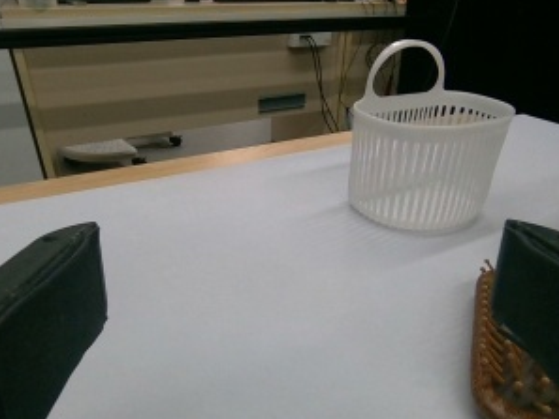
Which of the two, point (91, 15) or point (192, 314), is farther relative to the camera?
point (91, 15)

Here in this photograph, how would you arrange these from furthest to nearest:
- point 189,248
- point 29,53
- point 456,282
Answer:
point 29,53
point 189,248
point 456,282

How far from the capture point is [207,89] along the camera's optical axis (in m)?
1.475

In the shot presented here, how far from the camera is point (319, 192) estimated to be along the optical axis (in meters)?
0.411

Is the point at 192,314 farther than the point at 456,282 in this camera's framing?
No

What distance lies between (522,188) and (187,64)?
1214mm

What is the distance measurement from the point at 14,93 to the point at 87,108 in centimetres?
21.3

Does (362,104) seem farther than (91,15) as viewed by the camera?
No

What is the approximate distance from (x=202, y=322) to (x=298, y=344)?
2.38 inches

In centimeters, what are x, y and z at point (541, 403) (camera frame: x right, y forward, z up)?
(11.6, 18.8, -8.7)

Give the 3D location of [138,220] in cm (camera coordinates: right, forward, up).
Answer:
(-12.5, 35.4, -1.0)

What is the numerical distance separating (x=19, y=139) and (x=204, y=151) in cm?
102.2

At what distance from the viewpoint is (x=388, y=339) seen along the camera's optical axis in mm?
244

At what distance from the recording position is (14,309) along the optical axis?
0.189ft

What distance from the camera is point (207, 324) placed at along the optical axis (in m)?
0.248

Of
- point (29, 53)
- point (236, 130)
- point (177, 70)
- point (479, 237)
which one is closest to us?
point (479, 237)

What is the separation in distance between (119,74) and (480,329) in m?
1.342

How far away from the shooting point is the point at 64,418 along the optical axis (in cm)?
18.9

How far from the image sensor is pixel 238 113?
1.582m

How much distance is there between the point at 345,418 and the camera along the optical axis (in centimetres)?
19.8

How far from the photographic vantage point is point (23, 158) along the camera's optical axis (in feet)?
4.062

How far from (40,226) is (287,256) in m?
0.215

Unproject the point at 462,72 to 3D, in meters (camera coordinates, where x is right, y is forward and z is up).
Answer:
(0.566, 1.307, 0.428)
